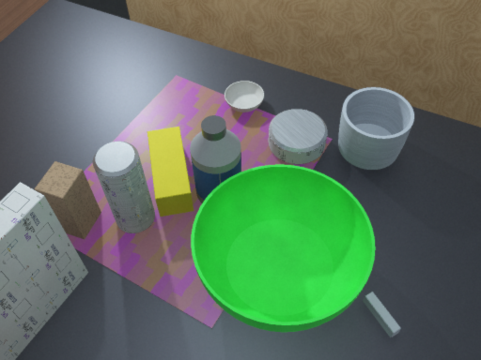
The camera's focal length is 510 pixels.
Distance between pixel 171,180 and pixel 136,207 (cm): 7 cm
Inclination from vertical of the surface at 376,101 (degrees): 2°
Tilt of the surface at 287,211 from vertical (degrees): 48°
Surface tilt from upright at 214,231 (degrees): 34°
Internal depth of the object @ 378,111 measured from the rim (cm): 7 cm
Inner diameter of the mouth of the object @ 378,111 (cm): 9 cm
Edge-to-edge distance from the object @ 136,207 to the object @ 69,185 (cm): 2 cm
